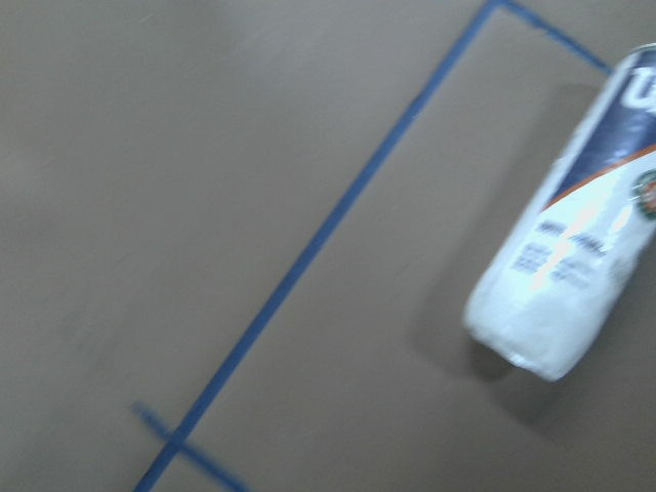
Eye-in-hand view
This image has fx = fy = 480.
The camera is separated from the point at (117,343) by 34 cm.
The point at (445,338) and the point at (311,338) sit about 10 cm from each other.
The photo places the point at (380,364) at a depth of 34 cm.
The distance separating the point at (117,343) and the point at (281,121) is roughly 20 cm.
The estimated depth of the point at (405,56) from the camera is 36 cm.
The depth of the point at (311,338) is 34 cm.
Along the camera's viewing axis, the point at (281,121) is 36 cm out.
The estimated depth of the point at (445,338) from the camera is 34 cm.
